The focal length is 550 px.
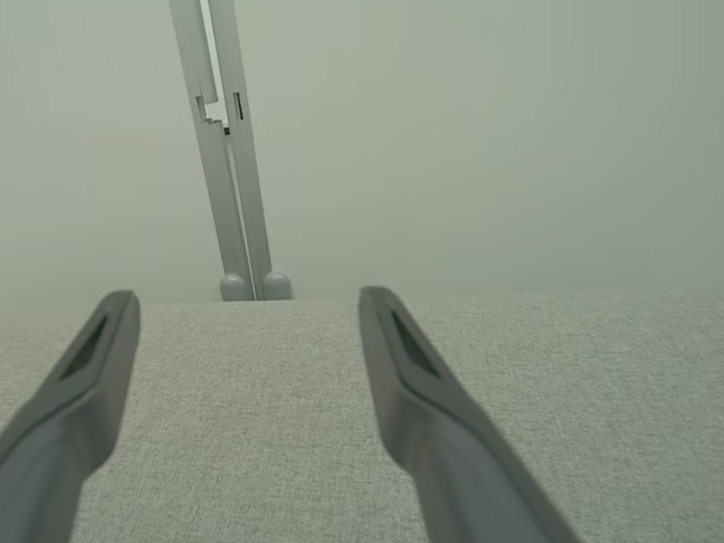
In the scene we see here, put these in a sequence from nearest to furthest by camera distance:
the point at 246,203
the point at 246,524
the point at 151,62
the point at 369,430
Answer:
the point at 246,524
the point at 369,430
the point at 151,62
the point at 246,203

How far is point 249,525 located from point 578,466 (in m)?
0.16

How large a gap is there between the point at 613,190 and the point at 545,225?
85 millimetres

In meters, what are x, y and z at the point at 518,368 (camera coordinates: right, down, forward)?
(0.093, 0.059, 0.371)

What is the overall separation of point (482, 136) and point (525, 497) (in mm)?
692

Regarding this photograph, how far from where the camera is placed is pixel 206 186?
75.4cm

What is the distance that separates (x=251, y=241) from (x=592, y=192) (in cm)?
44.1

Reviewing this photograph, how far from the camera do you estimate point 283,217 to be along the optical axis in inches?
30.57

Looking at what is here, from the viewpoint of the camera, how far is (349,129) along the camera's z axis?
721 mm

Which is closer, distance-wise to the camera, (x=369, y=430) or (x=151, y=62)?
(x=369, y=430)

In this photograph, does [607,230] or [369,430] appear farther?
[607,230]

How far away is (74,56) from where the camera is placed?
66.8 cm

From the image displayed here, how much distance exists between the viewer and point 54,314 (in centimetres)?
48.1

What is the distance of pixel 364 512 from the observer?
26.8 cm

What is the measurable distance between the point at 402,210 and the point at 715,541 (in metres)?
0.55

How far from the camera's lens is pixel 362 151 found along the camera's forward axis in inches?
28.91

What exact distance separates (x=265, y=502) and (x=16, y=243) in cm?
73.4

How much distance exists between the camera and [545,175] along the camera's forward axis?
74.9 centimetres

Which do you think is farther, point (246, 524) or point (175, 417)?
point (175, 417)

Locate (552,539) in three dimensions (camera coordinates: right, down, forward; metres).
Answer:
(0.021, 0.030, 0.069)

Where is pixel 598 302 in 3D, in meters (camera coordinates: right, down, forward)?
(0.167, 0.022, 0.450)

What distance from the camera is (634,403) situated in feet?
1.11

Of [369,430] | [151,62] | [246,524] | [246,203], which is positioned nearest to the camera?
[246,524]
